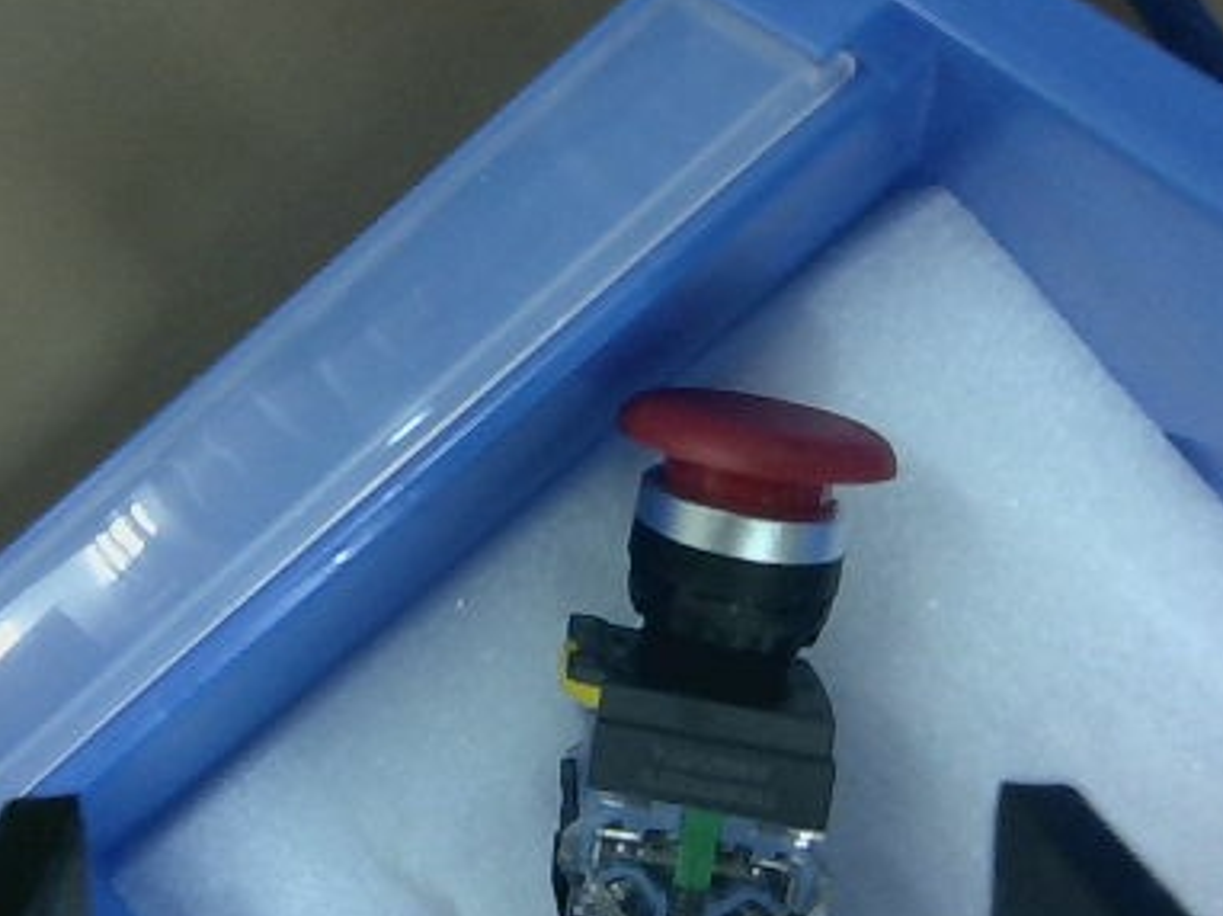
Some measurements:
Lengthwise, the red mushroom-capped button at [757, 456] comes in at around 3.5 centimetres.
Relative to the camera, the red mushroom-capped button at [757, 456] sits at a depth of 19.7 centimetres.
